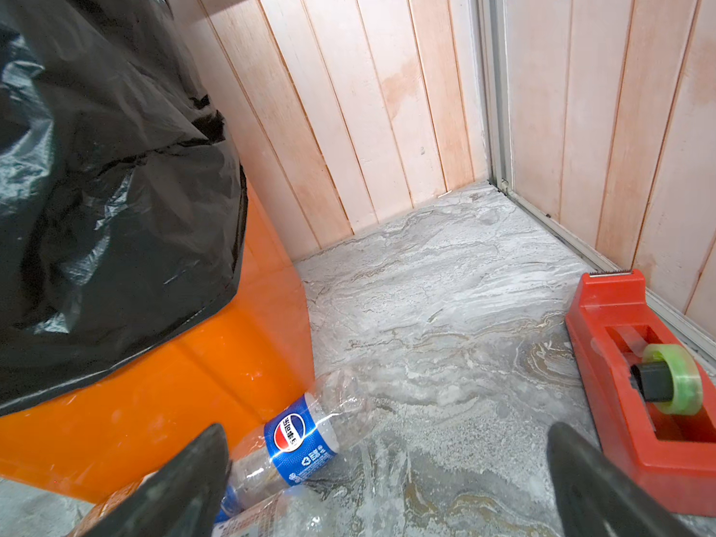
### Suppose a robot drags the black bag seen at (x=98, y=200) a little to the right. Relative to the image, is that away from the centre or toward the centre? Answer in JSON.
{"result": "toward the centre"}

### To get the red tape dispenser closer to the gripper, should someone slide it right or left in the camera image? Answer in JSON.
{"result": "left"}

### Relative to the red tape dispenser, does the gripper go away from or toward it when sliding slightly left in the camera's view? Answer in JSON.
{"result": "away from"}

